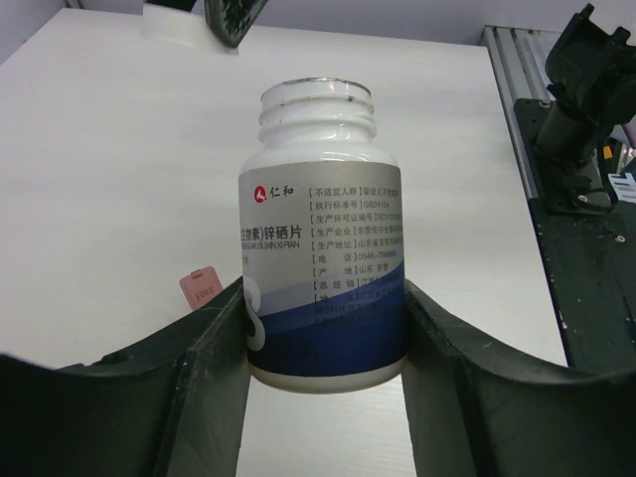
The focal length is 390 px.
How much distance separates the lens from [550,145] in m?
0.44

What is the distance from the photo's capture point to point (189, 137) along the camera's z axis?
1.535ft

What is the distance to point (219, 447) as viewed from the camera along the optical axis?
0.319 feet

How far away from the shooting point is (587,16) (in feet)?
1.15

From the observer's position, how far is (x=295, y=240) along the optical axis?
0.10 meters

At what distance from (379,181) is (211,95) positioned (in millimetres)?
480

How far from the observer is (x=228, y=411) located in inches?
4.14

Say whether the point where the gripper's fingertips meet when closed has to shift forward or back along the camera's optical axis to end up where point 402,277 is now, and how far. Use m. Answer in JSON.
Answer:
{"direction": "back", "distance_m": 0.035}

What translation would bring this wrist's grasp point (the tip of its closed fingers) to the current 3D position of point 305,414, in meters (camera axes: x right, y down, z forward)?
(-0.014, 0.113, 0.140)

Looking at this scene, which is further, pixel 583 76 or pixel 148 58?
pixel 148 58

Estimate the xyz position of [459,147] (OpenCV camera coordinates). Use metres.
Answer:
(0.167, -0.112, 0.474)

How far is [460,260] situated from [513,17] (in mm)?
511

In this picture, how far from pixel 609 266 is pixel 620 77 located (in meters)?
0.17

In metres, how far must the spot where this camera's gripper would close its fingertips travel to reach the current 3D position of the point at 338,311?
0.05

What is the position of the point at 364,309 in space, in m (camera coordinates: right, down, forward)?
(0.011, 0.018, 0.100)

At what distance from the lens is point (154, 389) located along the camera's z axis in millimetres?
62

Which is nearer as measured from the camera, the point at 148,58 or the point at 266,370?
the point at 266,370

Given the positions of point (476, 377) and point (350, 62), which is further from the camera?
point (350, 62)

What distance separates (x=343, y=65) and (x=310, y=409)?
18.91 inches

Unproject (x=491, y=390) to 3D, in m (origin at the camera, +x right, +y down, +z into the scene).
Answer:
(0.026, 0.023, 0.060)

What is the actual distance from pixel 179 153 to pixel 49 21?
0.41 metres

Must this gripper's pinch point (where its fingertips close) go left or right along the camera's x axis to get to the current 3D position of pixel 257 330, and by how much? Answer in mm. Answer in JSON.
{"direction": "left", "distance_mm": 19}

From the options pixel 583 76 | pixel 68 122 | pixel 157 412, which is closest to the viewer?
pixel 157 412

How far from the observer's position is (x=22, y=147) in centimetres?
44.8

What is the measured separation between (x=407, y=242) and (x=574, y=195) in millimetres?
197

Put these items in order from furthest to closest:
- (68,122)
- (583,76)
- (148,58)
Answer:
(148,58) > (68,122) > (583,76)

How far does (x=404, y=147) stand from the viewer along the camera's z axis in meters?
0.47
